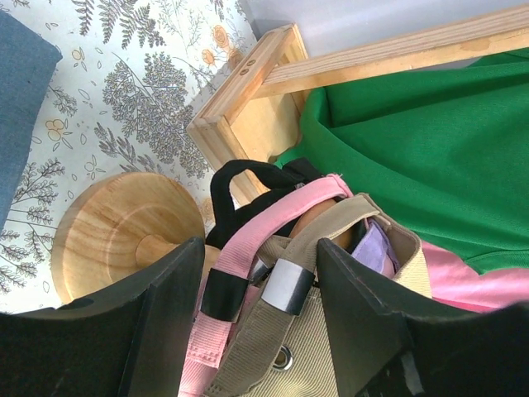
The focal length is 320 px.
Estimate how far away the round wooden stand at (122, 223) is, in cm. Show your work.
Actual span ≈ 13.7 cm
Edges: (50, 260), (187, 191)
Span in pixels = √((187 - 50)² + (260 - 191)²) = 153 px
Distance from the camera = focal length × actual span / span in pixels = 320 × 13.7 / 153 = 28.7 cm
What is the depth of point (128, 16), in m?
0.303
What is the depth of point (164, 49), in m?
0.337
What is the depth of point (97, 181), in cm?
28.6
